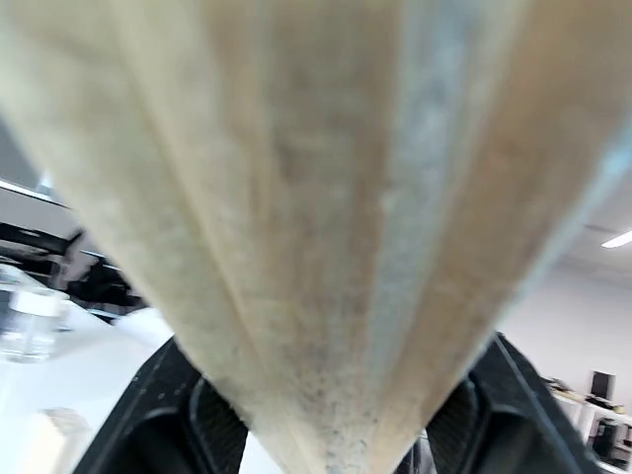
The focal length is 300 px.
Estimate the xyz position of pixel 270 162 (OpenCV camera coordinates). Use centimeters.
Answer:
(-0.7, -1.2, 3.9)

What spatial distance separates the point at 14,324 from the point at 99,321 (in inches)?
15.26

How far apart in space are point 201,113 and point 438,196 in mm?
33

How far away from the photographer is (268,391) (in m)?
0.059

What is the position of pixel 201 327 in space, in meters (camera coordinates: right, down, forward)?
(-0.022, 0.012, 0.052)

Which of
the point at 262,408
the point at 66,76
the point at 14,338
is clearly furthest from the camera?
the point at 14,338

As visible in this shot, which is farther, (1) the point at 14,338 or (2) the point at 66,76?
(1) the point at 14,338

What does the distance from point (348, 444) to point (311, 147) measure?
62mm

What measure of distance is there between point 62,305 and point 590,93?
0.902 metres

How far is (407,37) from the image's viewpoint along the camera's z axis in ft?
0.107

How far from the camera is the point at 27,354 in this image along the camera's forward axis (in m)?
0.637

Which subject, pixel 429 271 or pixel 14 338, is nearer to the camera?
pixel 429 271

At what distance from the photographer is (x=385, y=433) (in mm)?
65

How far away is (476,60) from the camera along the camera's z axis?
3.7cm

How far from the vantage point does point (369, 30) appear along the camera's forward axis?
3.3 centimetres

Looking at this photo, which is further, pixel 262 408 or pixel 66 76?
pixel 262 408

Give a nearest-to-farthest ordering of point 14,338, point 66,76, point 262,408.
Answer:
point 66,76, point 262,408, point 14,338

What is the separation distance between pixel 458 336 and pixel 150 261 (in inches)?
2.07

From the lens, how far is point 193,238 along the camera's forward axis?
45mm

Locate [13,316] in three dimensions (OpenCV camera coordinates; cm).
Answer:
(-66.4, 12.8, 62.7)

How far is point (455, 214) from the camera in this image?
1.67 inches

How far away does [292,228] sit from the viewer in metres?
0.042
